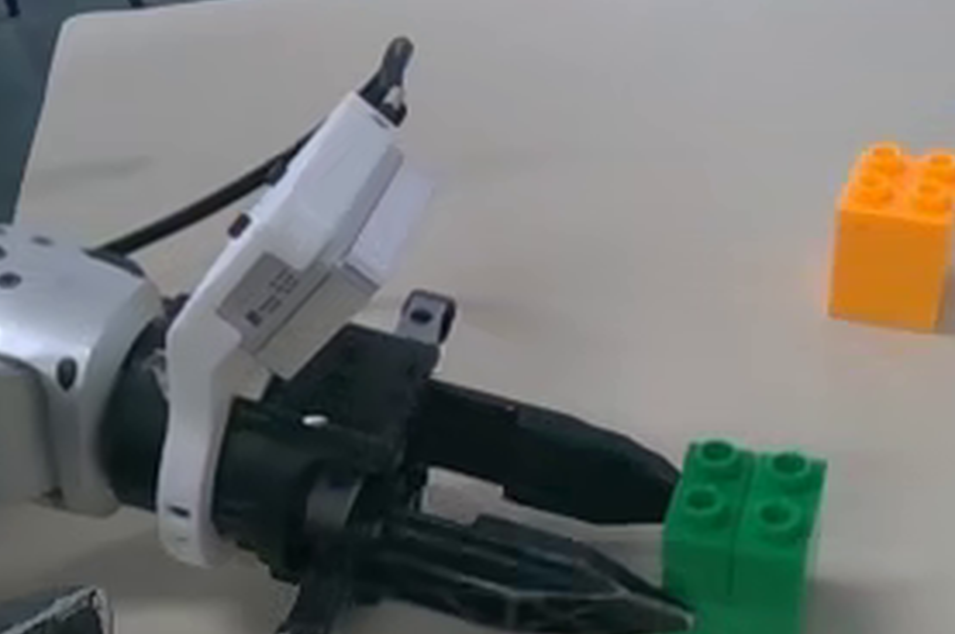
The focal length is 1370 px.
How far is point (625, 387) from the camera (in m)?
0.378
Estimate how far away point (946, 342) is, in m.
0.378
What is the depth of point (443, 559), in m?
0.304
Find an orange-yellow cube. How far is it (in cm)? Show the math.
Pixel: (901, 201)
Opposite edges: (877, 322), (910, 156)
Apparent size = sqrt((910 - 877)**2 + (322 - 156)**2) = 169 px
Real size ~ 5.0 cm
Depth = focal length * real size / apparent size = 1370 * 5.0 / 169 = 40.5 cm
